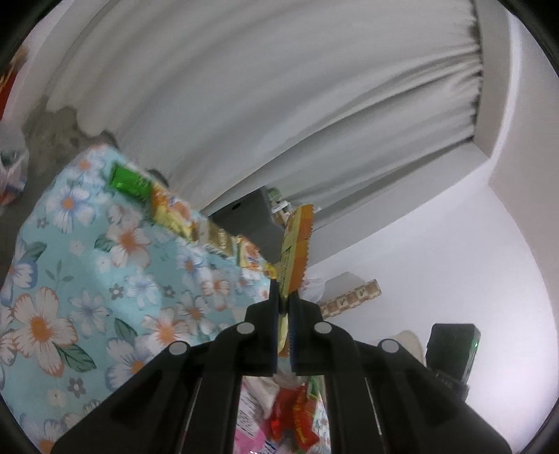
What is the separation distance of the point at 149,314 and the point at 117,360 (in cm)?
6.8

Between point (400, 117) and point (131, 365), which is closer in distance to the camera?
point (131, 365)

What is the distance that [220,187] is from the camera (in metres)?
1.12

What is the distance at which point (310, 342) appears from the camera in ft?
0.25

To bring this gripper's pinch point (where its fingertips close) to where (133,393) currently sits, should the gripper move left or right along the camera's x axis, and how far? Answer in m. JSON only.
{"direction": "left", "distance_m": 0.045}

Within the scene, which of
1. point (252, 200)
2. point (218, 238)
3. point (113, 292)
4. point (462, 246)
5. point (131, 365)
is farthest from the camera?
point (462, 246)

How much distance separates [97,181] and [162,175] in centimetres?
97.6

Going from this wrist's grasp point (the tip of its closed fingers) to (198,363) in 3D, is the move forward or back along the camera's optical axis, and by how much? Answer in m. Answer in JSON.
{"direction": "back", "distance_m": 0.066}

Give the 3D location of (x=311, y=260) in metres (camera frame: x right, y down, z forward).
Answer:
(0.257, 0.199, 1.726)

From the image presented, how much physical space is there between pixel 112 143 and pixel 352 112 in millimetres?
1246

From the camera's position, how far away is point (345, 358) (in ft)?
0.20

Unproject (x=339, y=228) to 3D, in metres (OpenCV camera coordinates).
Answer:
(0.489, -0.055, 1.721)

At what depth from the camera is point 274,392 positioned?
0.24m

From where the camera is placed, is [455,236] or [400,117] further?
[455,236]

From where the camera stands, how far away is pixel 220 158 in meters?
1.03

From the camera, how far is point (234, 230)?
4.249 ft

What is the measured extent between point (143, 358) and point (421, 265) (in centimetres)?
218.8

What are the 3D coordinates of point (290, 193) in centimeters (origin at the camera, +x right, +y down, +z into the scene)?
(8.3, -30.4, 156.7)

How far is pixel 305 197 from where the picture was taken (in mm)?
1648

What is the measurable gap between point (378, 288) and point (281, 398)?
1737mm

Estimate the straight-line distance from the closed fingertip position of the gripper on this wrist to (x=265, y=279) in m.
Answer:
0.35

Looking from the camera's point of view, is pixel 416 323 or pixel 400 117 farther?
pixel 416 323

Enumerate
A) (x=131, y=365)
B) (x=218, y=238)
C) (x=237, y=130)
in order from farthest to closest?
(x=237, y=130) > (x=218, y=238) > (x=131, y=365)

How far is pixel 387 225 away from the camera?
60.69 inches

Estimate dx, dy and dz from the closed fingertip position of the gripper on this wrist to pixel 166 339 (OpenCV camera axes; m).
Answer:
(-0.122, 0.078, 0.060)

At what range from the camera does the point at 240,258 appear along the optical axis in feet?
1.46

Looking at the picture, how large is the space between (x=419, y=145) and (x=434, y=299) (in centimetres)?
137.7
